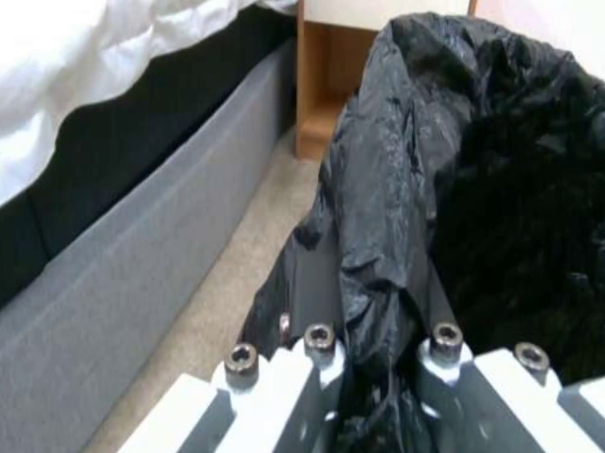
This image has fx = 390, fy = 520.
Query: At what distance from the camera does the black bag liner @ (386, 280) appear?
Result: 0.098m
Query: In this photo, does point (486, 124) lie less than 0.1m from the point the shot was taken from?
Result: no
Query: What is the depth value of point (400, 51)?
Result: 0.139m
